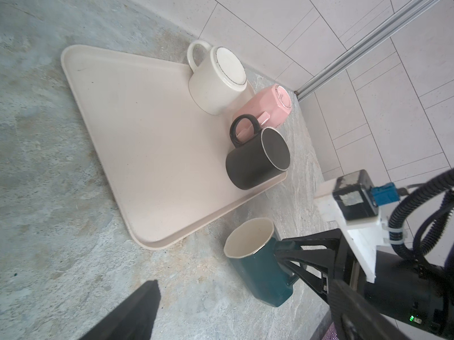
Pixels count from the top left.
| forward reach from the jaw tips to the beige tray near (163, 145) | 21.9 cm |
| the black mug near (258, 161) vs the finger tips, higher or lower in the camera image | higher |
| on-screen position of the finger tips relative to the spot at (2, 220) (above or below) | below |
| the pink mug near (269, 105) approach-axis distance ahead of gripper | 31.4 cm |
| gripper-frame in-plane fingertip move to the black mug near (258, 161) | right by 2.0 cm / down by 2.9 cm |
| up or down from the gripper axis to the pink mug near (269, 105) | up |
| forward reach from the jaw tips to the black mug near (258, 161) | 22.8 cm |
